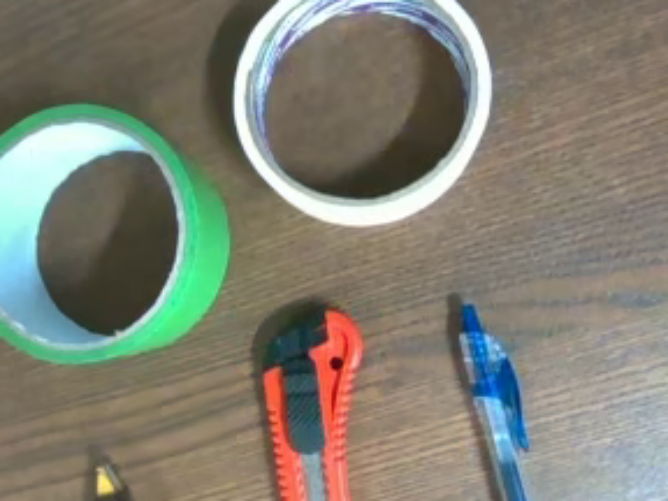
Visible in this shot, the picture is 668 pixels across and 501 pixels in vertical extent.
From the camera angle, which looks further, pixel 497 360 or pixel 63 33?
pixel 63 33

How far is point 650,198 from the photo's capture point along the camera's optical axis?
0.287 m

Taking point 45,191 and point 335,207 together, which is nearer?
point 335,207

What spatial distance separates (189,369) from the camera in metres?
0.294

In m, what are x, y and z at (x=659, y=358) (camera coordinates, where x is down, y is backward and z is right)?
(0.038, -0.282, 0.114)

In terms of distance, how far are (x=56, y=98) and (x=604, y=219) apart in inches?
8.69

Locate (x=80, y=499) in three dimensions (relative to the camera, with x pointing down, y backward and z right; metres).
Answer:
(0.102, -0.294, -0.104)

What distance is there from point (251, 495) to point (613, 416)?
136 mm

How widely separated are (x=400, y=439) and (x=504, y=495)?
0.135 feet

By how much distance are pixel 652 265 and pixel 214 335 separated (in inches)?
6.39

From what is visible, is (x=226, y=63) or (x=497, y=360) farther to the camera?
(x=226, y=63)

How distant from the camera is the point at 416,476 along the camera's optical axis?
28.5cm

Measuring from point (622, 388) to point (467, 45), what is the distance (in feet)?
0.438

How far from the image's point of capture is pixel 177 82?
30.4 centimetres

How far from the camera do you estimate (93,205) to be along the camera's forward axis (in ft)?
0.992

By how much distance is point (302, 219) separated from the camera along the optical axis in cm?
29.6

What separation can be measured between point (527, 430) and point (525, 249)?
6.6 cm

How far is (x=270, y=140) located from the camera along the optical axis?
299 mm

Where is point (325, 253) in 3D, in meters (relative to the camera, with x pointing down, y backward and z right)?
(0.001, -0.294, -0.004)

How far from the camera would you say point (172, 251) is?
29.9cm

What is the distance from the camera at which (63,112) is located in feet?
0.831
